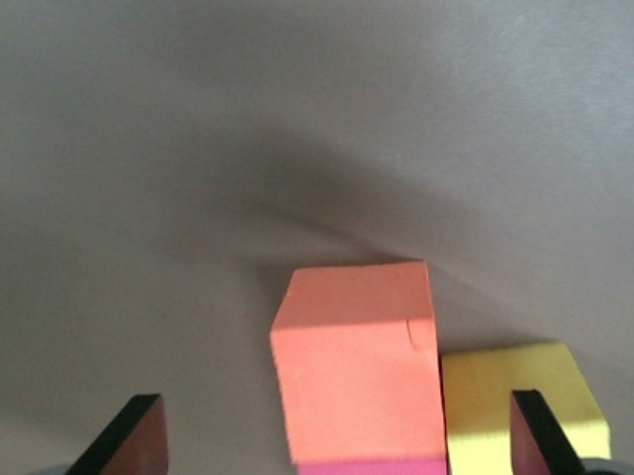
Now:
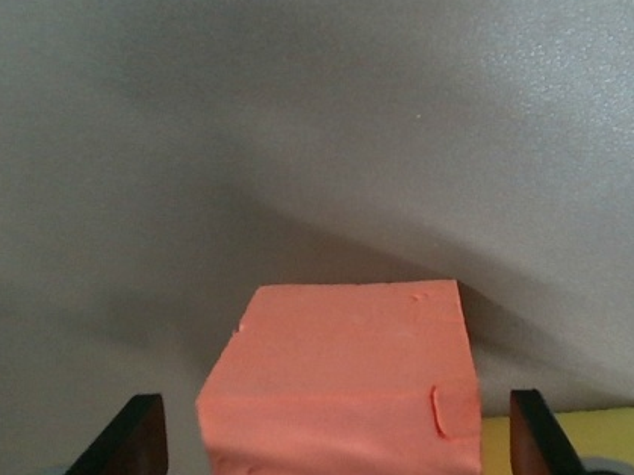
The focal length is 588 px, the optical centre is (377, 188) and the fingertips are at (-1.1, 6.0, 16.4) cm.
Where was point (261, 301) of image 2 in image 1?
[298, 278]
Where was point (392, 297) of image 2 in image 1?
[384, 272]
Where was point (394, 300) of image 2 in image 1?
[385, 274]
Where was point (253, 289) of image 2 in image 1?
[291, 271]
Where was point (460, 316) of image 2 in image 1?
[427, 282]
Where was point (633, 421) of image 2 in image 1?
[544, 357]
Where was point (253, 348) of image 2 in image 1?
[299, 302]
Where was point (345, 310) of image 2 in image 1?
[355, 280]
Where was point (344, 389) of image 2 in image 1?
[352, 317]
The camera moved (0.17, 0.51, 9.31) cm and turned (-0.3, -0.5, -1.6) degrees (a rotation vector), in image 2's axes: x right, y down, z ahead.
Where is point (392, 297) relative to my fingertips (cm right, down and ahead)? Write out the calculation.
In image 1: (384, 272)
Lens distortion: small
Corrected for the turn = (384, 272) rotated by (0.3, 0.5, 1.6) degrees = (387, 269)
Shift in y = 269 - 297 = -28 px
Pixels from centre = 269 - 188 = 81 px
Depth = (focal length * move down - pixels from centre * move ahead) / shift = (588 * 0.51 - 81 * 9.31) / (-28) = (299.88 - 754.11) / (-28) = -454.23 / (-28) = 16.2 cm
Right of the camera = (x - centre x) * depth / focal length = (392 - 377) * 16.2 / 588 = 0.4 cm
Down from the camera = (y - centre y) * depth / focal length = (297 - 188) * 16.2 / 588 = 3.0 cm
From the fingertips = (right, down, depth) - fingertips = (0.4, 3.0, 16.2) - (-1.1, 6.0, 16.4) = (1.5, -3.0, -0.2) cm
Would closing now pinch that exact spot? no
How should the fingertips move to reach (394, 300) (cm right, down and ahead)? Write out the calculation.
In image 1: (385, 274)
Lens distortion: small
Corrected for the turn = (385, 274) rotated by (0.3, 0.5, 1.6) degrees = (388, 271)
Shift in y = 271 - 300 = -29 px
Pixels from centre = 271 - 188 = 83 px
Depth = (focal length * move down - pixels from centre * move ahead) / shift = (588 * 0.51 - 83 * 9.31) / (-29) = (299.88 - 772.73) / (-29) = -472.85 / (-29) = 16.3 cm
Right of the camera = (x - centre x) * depth / focal length = (394 - 377) * 16.3 / 588 = 0.5 cm
Down from the camera = (y - centre y) * depth / focal length = (300 - 188) * 16.3 / 588 = 3.1 cm
From the fingertips = (right, down, depth) - fingertips = (0.5, 3.1, 16.3) - (-1.1, 6.0, 16.4) = (1.6, -2.9, -0.1) cm
Would closing now pinch that exact spot? no
